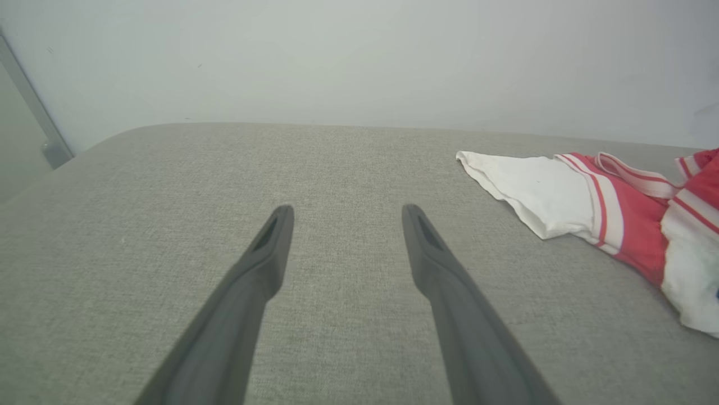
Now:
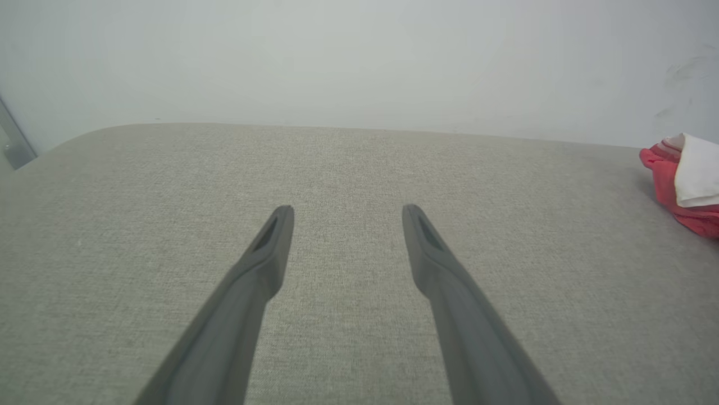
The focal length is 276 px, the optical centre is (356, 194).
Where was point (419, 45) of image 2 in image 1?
[449, 41]
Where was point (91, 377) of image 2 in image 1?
[140, 375]
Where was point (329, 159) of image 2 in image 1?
[361, 158]
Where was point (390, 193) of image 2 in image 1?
[427, 193]
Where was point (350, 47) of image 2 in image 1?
[378, 44]
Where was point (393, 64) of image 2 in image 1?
[421, 61]
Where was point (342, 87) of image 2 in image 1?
[369, 85]
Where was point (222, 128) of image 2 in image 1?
[252, 127]
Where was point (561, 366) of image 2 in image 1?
[618, 378]
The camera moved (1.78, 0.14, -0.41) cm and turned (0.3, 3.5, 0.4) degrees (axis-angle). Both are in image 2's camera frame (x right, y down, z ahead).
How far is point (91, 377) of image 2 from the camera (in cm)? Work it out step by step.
In image 1: (140, 375)
Lens distortion: too large to triangulate
Depth by eye ≈ 13.7 cm
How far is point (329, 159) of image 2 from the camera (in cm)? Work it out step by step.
In image 1: (361, 158)
Lens distortion: small
Without the rotation = (361, 158) rotated by (-0.3, -3.5, -0.4) degrees = (344, 159)
Parallax in x = 344 − 329 = 15 px
Pixels from centre = 344 − 356 = -12 px
Depth = (focal length × move right − pixels from centre × move ahead) / parallax = (276 × 1.78 − (-12) × (-0.41)) / 15 = (491.28 − 4.92) / 15 = 486.36 / 15 = 32.4 cm
